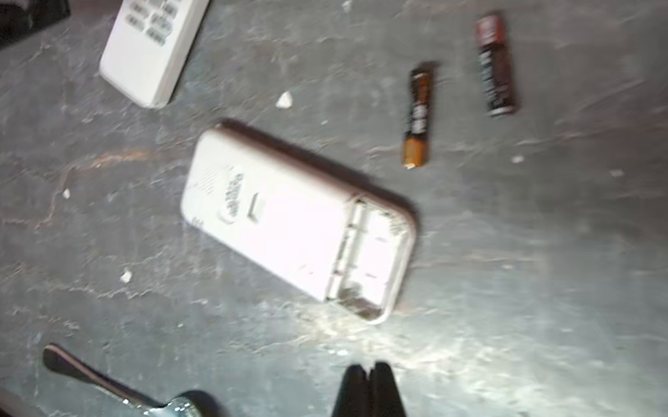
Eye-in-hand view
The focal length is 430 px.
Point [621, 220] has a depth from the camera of 171 mm.
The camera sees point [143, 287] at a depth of 297 mm.
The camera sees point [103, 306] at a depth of 316 mm.
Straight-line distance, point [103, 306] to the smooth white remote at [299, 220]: 175 mm.
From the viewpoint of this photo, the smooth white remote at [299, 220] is 221 mm away.
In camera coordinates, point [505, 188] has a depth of 190 mm.
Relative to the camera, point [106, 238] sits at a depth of 310 mm.
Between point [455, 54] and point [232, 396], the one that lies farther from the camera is point [232, 396].
